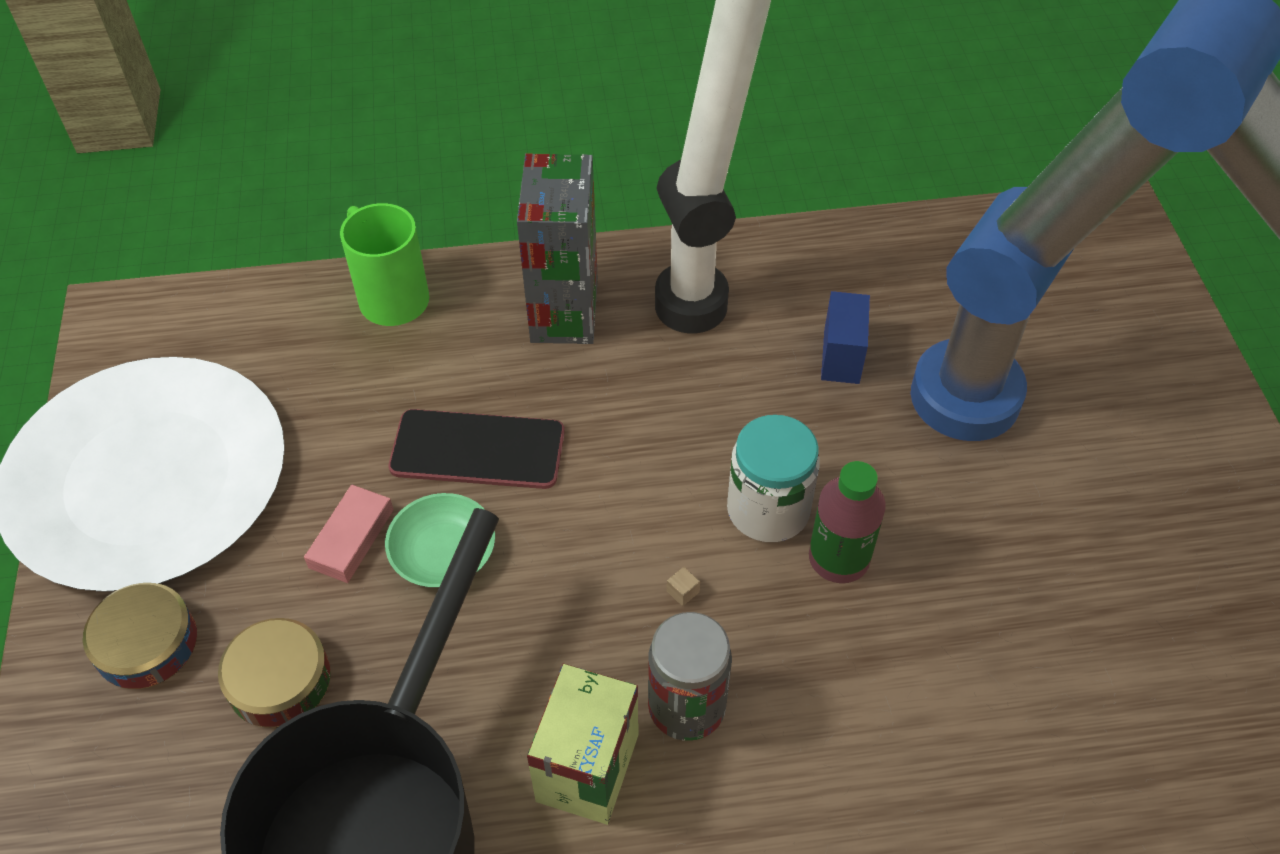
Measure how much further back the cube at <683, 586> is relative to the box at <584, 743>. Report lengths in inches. around 6.4 in
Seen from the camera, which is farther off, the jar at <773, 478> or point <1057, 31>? point <1057, 31>
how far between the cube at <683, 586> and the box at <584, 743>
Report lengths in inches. around 8.0 in
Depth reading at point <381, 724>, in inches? around 38.2 in
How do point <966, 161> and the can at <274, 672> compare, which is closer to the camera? the can at <274, 672>
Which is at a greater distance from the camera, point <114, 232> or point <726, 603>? point <114, 232>
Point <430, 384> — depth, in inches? around 49.0 in
